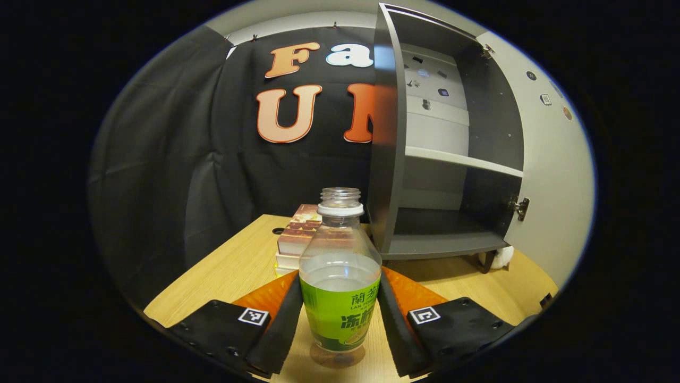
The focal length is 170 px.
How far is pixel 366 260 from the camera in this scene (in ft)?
0.354

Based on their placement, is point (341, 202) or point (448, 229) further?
point (448, 229)

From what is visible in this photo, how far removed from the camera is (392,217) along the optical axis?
11.57 inches

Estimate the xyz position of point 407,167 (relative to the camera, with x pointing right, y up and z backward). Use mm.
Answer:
(220, 95, -507)

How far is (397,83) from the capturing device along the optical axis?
8.84 inches

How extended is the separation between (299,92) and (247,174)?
1.769 ft

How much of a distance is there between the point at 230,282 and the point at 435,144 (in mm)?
773

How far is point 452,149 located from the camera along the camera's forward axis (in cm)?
49.8

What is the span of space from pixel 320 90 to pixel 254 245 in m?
0.759

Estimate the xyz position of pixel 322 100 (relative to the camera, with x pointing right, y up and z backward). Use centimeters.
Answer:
(-7.2, 46.8, -64.6)

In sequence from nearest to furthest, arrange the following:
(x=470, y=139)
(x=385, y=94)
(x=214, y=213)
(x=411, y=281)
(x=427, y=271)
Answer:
(x=411, y=281) < (x=385, y=94) < (x=427, y=271) < (x=470, y=139) < (x=214, y=213)

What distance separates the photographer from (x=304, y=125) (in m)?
0.680

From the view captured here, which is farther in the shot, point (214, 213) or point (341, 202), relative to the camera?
point (214, 213)

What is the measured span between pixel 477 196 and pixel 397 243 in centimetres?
38.4

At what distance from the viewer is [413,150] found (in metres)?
0.239

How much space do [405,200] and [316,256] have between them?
0.489m

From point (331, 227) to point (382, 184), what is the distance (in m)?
0.272

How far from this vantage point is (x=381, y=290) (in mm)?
105

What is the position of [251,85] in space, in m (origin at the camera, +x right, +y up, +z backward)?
(-0.470, 0.660, -0.646)

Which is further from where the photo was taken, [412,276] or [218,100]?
[218,100]

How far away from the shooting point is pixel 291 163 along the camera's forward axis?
73.2 centimetres

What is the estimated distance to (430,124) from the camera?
480mm

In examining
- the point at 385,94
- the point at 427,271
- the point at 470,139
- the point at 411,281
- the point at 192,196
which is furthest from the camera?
the point at 192,196
